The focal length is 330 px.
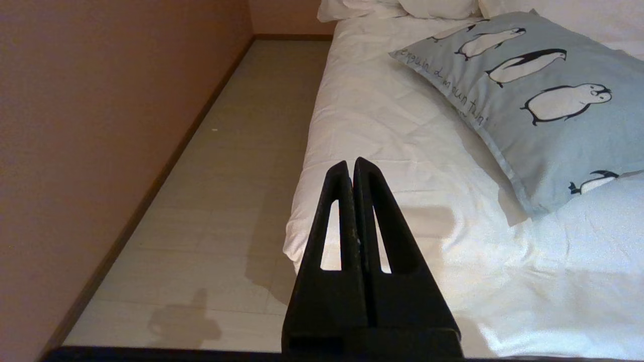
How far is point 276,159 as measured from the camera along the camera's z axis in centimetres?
145.2

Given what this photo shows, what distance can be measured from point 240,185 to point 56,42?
2.371 ft

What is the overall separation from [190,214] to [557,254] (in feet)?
3.803

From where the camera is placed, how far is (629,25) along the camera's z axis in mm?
870

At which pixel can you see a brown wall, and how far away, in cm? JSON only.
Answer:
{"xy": [101, 126], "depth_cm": 102.0}

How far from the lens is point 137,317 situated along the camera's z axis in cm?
99.0

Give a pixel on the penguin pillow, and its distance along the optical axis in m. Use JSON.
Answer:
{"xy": [543, 101], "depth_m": 0.515}

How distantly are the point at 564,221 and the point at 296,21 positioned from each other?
228.7 cm

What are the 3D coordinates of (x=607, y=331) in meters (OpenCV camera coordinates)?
(0.377, 0.193, 0.431)

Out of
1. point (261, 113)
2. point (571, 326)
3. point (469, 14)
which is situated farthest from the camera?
point (261, 113)

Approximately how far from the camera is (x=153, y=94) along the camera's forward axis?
1267 mm

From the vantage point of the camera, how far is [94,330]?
0.968 m

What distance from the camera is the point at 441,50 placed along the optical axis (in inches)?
28.37

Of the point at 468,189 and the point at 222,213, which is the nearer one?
the point at 468,189

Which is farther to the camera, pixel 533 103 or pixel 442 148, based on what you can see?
pixel 442 148

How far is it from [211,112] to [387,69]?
1153 mm

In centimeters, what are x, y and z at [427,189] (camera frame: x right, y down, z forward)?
(17.4, 0.7, 54.2)

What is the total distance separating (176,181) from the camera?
1.380 metres

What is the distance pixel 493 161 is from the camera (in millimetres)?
587
